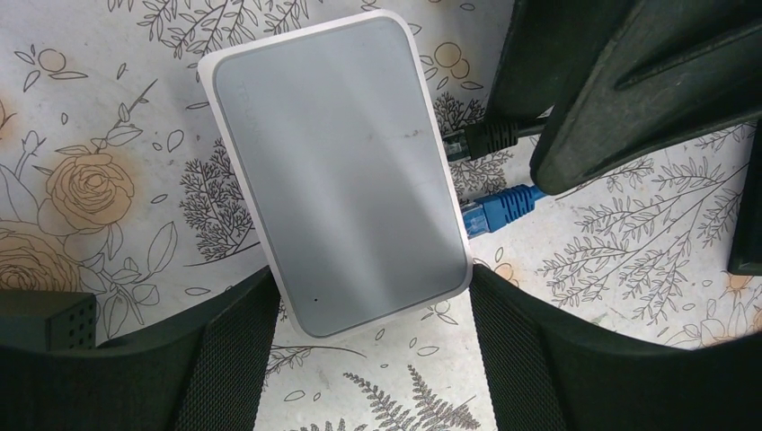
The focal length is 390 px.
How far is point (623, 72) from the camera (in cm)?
9.4
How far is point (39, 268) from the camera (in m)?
0.14
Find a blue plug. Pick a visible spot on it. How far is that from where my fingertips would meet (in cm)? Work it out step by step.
Where the fingertips would meet: pixel (377, 268), depth ≈ 14.9 cm
Blue plug: pixel (500, 206), depth ≈ 15.0 cm
Ahead = object depth - fingertip depth = 15.0 - 14.9 = 0.1 cm
Right of the fingertips ≈ 4.8 cm
Down from the fingertips ≈ -2.4 cm
Total distance = √(ahead² + right² + down²) = √(0.1² + 4.8² + (-2.4)²) = 5.4 cm
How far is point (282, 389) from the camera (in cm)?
16.0
